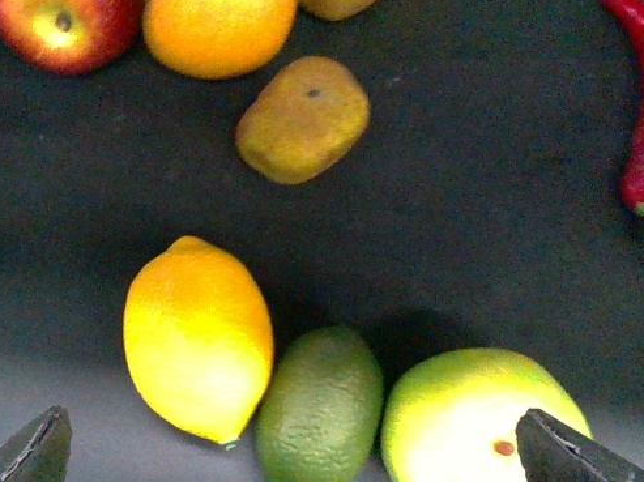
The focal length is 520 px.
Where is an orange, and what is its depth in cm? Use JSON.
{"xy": [210, 35], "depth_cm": 25.6}
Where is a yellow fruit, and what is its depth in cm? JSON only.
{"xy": [199, 331], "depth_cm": 20.4}
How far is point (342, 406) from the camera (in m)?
0.213
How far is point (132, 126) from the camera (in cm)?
29.0
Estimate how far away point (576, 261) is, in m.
0.294
